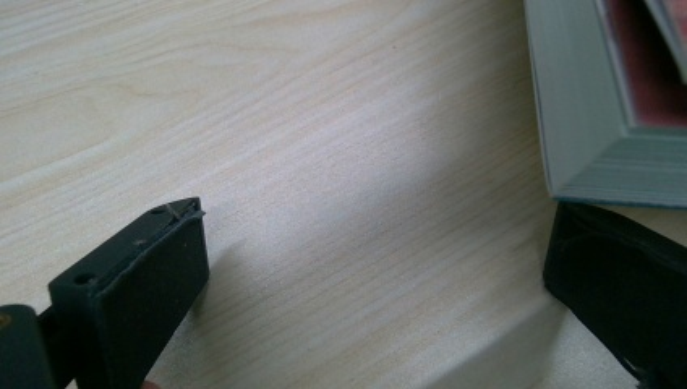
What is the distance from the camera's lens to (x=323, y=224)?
0.11 meters

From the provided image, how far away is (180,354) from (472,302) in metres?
0.08

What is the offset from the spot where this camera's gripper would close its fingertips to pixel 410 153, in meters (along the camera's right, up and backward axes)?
(0.013, 0.021, -0.002)

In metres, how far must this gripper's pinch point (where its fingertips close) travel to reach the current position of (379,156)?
0.02

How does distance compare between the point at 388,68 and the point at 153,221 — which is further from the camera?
the point at 388,68

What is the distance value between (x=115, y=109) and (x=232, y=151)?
0.159 ft

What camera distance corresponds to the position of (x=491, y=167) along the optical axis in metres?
0.11

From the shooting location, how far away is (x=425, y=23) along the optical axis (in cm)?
14.2

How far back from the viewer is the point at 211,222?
0.11 m

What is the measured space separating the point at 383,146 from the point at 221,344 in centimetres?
7.6

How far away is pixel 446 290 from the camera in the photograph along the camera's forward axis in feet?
0.32

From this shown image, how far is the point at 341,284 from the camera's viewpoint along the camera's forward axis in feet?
0.32

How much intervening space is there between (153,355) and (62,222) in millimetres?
66

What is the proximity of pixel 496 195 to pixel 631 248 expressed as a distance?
0.04 metres

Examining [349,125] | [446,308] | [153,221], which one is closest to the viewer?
[153,221]

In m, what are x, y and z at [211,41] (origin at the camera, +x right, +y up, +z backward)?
(-0.052, 0.061, -0.139)

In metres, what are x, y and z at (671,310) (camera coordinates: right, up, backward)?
(0.057, -0.020, -0.060)

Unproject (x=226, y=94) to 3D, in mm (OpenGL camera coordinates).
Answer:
(-42, 36, -127)

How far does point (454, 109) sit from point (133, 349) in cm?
11.3

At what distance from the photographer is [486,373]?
0.09 meters

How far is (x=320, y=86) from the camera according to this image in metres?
0.13

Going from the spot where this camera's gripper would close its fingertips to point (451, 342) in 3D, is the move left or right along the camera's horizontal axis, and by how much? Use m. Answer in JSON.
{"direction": "right", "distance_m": 0.019}

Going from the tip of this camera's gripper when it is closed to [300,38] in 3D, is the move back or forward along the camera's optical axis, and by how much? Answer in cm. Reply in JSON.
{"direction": "forward", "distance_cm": 2.6}

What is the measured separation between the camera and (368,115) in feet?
0.40

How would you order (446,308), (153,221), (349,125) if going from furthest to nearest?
(349,125) > (446,308) > (153,221)

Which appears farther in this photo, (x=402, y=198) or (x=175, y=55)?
(x=175, y=55)
